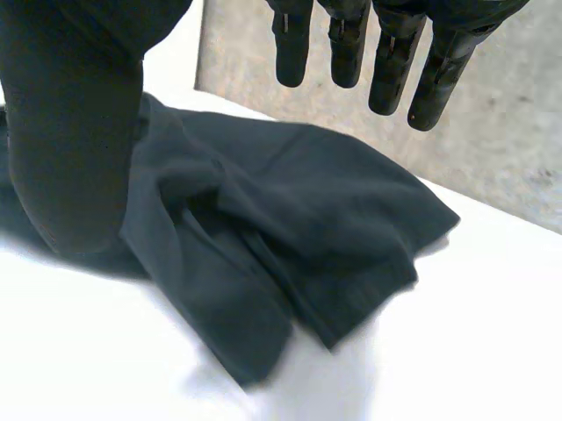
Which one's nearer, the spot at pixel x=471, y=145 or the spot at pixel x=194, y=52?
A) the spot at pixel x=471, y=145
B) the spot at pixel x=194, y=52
A

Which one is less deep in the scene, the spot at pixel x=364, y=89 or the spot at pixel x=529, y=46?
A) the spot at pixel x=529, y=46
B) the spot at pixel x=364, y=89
A

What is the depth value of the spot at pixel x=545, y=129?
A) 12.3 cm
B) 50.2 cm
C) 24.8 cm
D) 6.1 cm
B

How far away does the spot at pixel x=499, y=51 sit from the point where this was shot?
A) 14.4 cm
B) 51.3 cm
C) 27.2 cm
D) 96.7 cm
B

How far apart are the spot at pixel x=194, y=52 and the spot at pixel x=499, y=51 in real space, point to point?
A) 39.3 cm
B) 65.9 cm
B

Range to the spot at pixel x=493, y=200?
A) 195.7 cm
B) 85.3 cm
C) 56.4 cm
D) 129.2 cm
C

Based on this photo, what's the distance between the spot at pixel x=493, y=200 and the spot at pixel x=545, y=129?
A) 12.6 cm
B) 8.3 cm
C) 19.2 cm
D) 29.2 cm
A

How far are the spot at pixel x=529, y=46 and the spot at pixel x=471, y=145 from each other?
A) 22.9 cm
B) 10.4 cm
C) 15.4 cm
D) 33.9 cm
C

